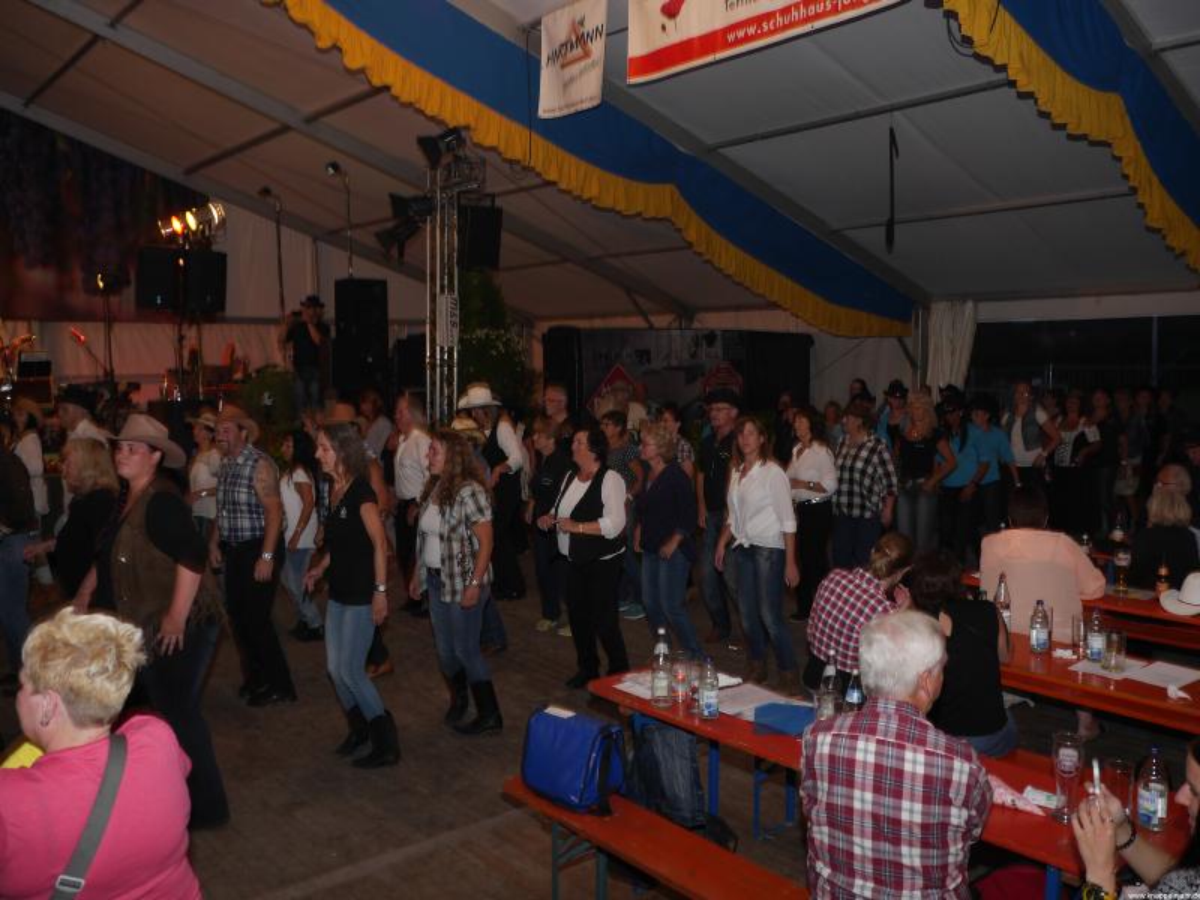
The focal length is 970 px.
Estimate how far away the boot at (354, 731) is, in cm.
493.0
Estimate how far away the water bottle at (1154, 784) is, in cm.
258.3
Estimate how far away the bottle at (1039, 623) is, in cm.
394.0
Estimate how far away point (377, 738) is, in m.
4.839
